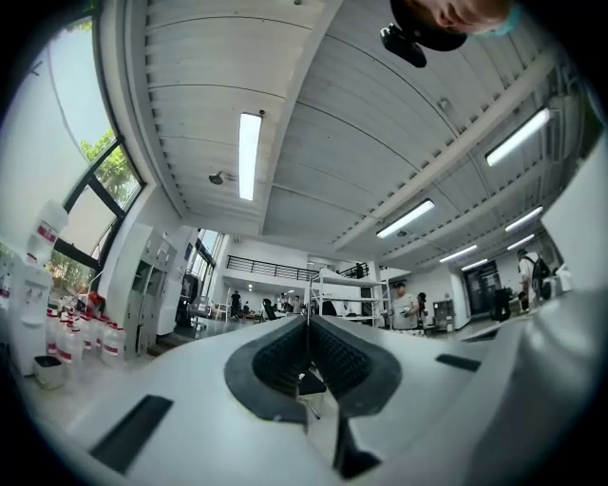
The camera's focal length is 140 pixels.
What's the camera depth reading for point <230, 127>?

approximately 1.27 m

Is distance camera to point <341, 230> smaller than 2.4 m?

no

So which is further, point <272, 314> or point <420, 170>?

point <272, 314>

